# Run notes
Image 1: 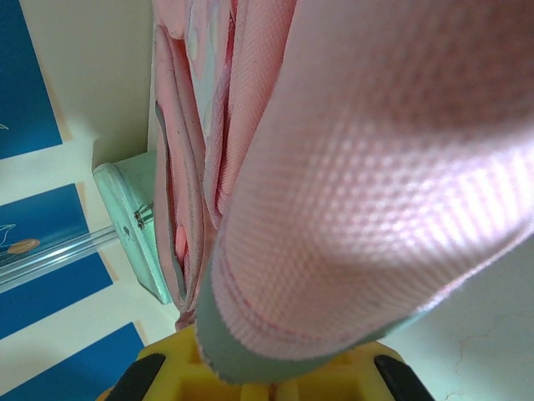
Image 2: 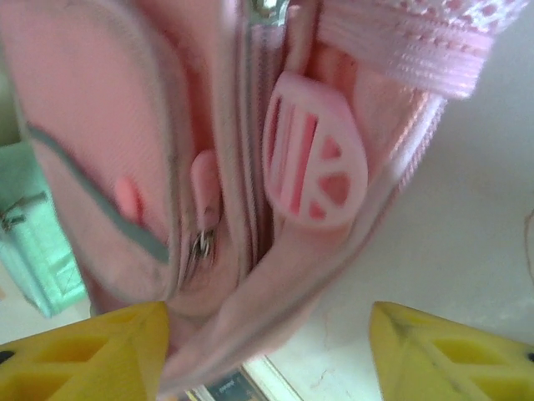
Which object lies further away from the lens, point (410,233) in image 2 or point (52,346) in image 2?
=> Point (410,233) in image 2, it's more distant.
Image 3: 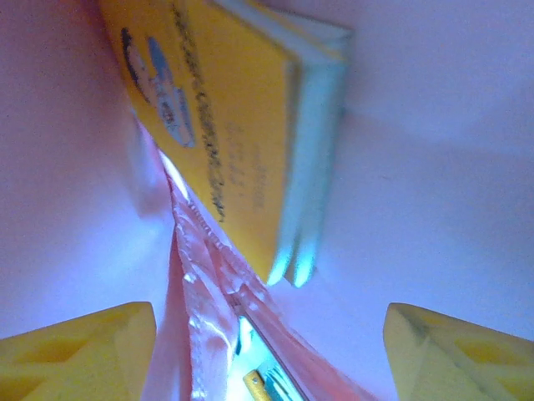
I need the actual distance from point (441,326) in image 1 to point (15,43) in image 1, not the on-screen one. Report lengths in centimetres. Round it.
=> That's roughly 51 cm.
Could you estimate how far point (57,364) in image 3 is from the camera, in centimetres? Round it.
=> Somewhere near 6 cm.
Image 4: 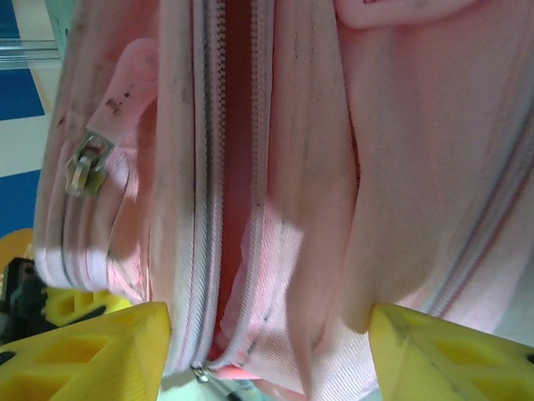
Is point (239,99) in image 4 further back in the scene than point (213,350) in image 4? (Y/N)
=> N
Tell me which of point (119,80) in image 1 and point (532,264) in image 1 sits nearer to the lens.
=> It's point (532,264) in image 1.
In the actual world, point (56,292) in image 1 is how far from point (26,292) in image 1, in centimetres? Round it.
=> I get 6 cm.
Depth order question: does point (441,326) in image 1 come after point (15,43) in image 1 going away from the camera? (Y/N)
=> N
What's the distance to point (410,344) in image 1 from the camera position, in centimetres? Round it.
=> It's roughly 25 cm from the lens.
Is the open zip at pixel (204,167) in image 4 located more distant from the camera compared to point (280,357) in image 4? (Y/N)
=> N
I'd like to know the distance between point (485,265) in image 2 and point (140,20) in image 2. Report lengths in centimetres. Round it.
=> ~16 cm
